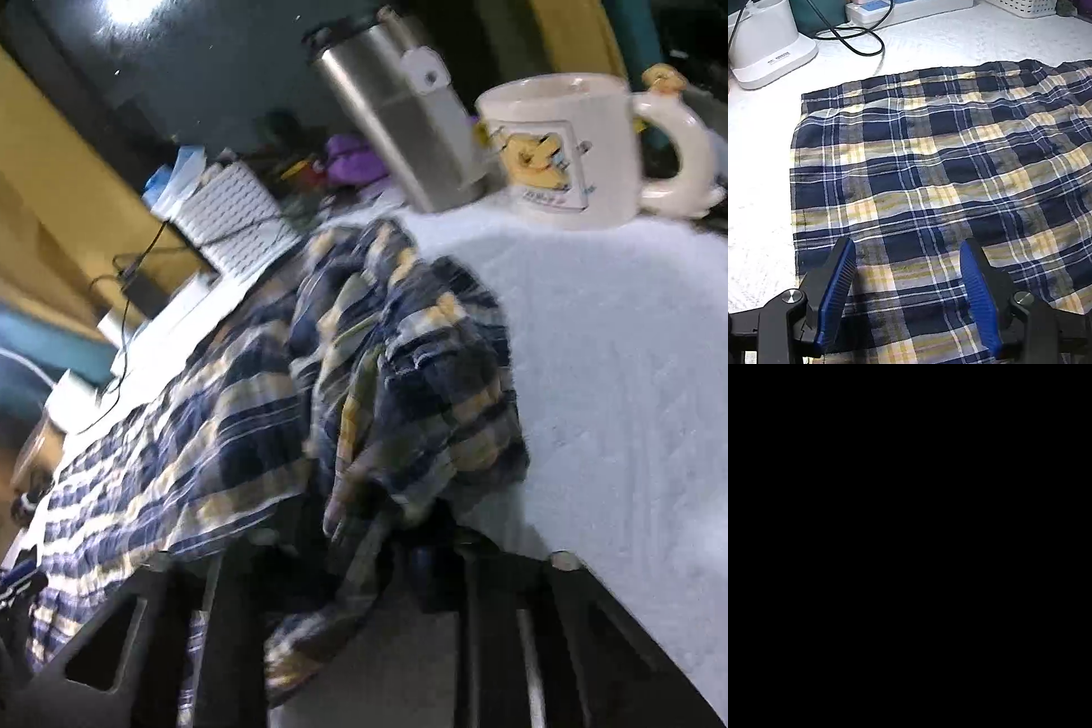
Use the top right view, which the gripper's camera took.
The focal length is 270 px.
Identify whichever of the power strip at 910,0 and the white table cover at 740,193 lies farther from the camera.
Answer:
The power strip sits farther back.
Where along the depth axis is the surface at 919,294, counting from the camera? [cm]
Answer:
Around 12.9cm.
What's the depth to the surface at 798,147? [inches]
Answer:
7.1in, roughly.
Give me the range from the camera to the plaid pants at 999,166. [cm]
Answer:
Roughly 17.0cm.
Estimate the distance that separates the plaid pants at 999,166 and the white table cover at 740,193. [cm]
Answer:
About 18.6cm apart.
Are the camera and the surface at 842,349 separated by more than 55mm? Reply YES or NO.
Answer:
YES.
